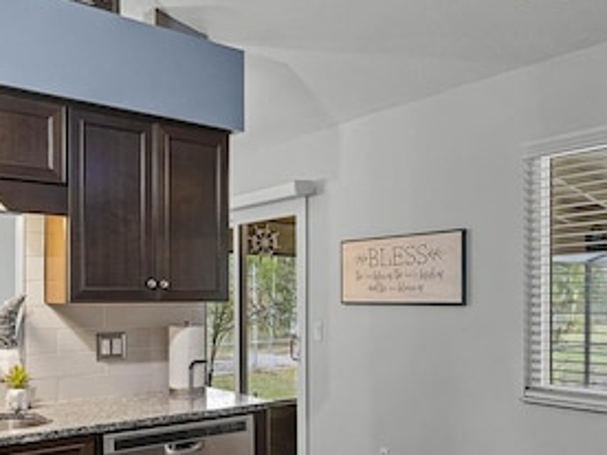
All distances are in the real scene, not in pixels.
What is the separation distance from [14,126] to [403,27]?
1.68 metres

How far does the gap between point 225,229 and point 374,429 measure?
170 centimetres

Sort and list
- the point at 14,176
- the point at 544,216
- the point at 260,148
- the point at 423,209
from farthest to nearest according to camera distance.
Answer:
the point at 260,148 → the point at 423,209 → the point at 544,216 → the point at 14,176

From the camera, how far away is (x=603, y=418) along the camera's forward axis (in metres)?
2.80

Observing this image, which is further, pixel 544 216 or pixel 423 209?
pixel 423 209

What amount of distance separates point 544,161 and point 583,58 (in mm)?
512

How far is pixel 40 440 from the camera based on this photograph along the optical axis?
2425 millimetres

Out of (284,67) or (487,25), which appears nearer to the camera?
(487,25)

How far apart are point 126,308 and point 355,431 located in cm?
177

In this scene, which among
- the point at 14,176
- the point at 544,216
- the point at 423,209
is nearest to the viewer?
the point at 14,176

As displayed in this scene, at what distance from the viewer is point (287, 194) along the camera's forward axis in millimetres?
4752

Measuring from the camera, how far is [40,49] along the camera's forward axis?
280 cm

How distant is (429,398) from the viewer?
368 cm

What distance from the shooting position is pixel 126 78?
118 inches

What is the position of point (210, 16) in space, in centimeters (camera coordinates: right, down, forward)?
(-39, -92, 313)

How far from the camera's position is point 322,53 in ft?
11.3

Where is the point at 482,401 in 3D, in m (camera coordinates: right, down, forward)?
(0.97, 0.94, 3.37)

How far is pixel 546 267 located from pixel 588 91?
86cm

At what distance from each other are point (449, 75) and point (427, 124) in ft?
1.28

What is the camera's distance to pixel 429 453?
3632 millimetres

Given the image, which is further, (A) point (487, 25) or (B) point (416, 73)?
(B) point (416, 73)

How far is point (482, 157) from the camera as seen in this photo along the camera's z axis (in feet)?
11.5

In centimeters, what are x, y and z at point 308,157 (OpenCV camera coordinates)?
(6, -49, 481)
